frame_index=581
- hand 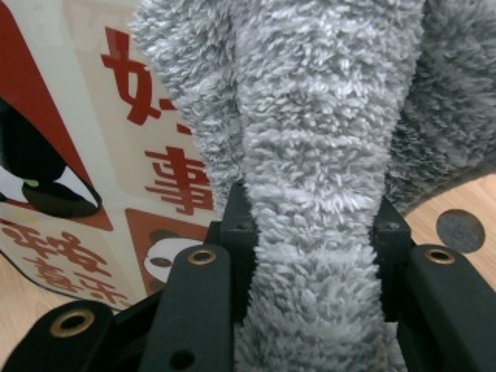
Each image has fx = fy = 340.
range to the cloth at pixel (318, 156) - 7.2 centimeters.
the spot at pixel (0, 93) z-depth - 17.0 centimeters.
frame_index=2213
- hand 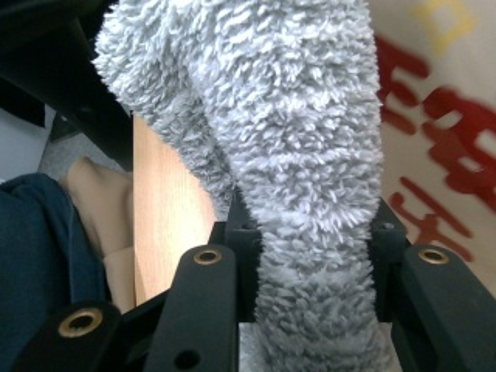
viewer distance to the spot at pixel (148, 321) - 7.0 centimeters.
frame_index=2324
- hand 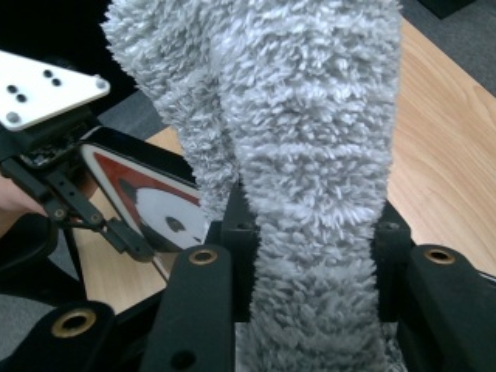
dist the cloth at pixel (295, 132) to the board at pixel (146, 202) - 13.1 centimeters.
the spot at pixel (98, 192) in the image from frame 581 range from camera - 20.5 centimeters.
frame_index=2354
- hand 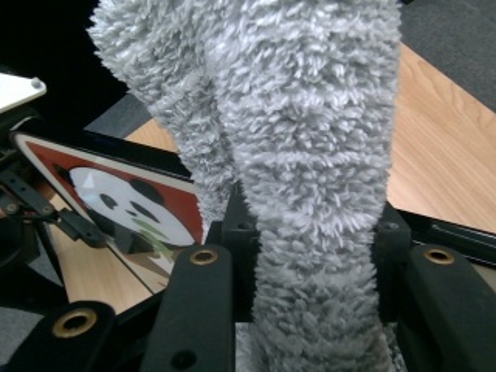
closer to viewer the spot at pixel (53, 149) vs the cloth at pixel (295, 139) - The cloth at pixel (295, 139).
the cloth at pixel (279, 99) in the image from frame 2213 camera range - 6.9 centimeters.
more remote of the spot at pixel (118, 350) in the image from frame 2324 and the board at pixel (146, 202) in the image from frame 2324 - The board at pixel (146, 202) in the image from frame 2324.
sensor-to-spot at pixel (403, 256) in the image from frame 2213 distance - 7.1 centimeters.
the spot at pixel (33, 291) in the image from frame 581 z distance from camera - 37.3 centimeters.
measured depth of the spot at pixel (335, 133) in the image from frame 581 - 7.1 centimeters.
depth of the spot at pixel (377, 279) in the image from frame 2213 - 7.6 centimeters.
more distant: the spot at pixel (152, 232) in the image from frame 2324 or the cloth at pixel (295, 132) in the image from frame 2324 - The spot at pixel (152, 232) in the image from frame 2324.
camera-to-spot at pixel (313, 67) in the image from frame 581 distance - 6.9 centimeters.
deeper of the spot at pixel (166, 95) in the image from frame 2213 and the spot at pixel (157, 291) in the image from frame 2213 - The spot at pixel (157, 291) in the image from frame 2213.
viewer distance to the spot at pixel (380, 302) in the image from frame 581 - 7.6 centimeters.
